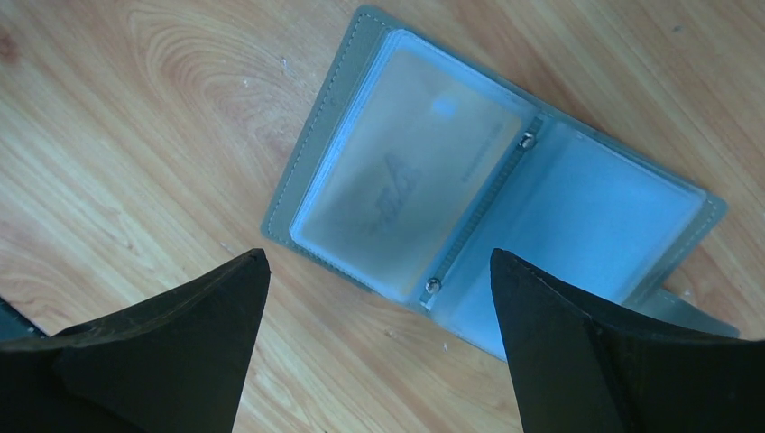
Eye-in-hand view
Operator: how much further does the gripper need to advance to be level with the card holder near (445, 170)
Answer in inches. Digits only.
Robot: 1.1
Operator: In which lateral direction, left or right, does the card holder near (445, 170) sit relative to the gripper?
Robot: right
